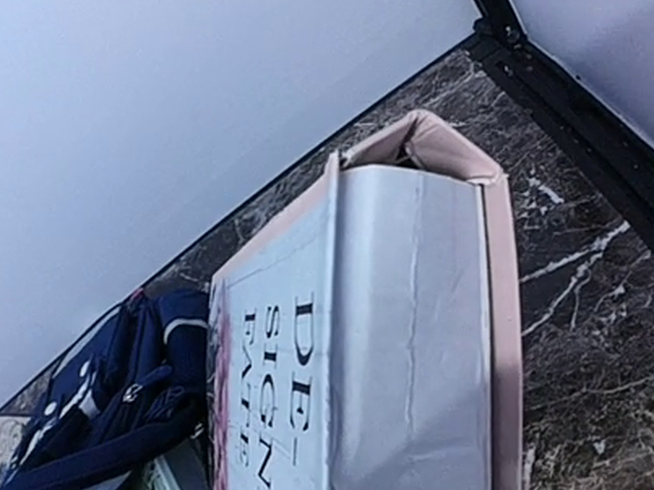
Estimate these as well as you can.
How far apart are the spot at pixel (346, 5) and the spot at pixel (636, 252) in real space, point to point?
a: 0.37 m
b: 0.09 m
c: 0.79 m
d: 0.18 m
a
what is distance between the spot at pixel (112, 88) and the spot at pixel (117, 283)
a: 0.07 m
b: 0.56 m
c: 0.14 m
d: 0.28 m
d
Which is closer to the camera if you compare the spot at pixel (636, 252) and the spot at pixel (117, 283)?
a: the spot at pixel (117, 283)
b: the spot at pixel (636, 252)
b
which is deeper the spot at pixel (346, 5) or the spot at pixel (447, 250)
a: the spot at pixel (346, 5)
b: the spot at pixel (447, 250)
a
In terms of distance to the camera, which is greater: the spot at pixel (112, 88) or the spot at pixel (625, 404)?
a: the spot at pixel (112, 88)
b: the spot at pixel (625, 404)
a
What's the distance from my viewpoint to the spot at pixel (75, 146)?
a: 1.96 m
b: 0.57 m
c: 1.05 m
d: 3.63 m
b
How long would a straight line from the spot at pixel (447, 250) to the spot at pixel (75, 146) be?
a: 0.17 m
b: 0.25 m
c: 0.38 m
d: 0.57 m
d
